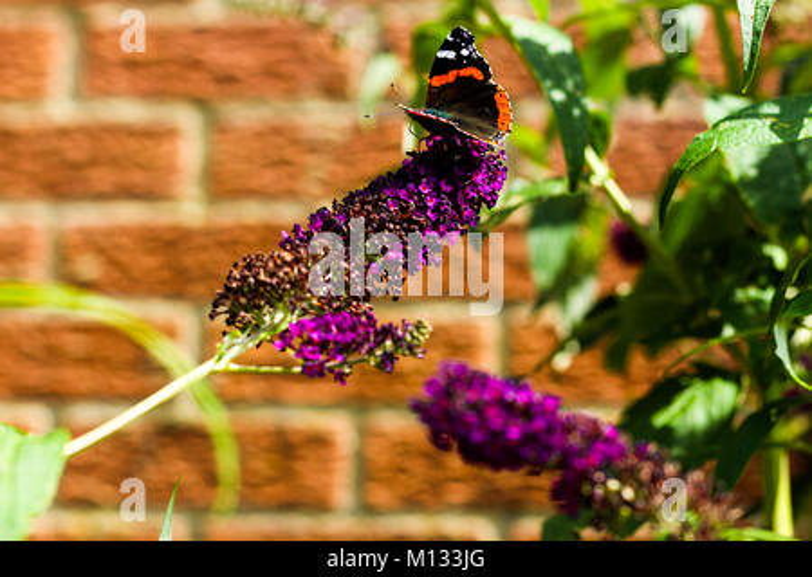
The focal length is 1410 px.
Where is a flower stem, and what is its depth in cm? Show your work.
Position in the image: (174, 388)
Edge pixels: (65, 455), (287, 318)
Size in the image = sqrt((287 - 65)^2 + (455 - 318)^2) = 261 px
Actual size ≈ 8.6 cm
Distance from the camera = focal length * actual size / size in the image = 1410 * 8.6 / 261 = 46.5 cm
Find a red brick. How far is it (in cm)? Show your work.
Position in the image: (190, 458)
Edge pixels: (67, 469), (345, 462)
Size in the image = sqrt((345 - 67)^2 + (469 - 462)^2) = 278 px
Actual size ≈ 19.4 cm
Distance from the camera = focal length * actual size / size in the image = 1410 * 19.4 / 278 = 98.4 cm
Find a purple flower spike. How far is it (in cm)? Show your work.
Position in the image: (563, 453)
Edge pixels: (426, 392), (729, 525)
Size in the image = sqrt((729 - 426)^2 + (525 - 392)^2) = 331 px
Actual size ≈ 13.3 cm
Distance from the camera = focal length * actual size / size in the image = 1410 * 13.3 / 331 = 56.7 cm
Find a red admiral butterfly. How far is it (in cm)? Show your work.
Position in the image: (464, 94)
Edge pixels: (446, 38), (484, 141)
Size in the image = sqrt((484 - 446)^2 + (141 - 38)^2) = 110 px
Actual size ≈ 4.1 cm
Distance from the camera = focal length * actual size / size in the image = 1410 * 4.1 / 110 = 52.6 cm
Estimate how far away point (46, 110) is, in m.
1.01
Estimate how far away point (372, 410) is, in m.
0.98
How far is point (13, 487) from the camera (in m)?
0.44
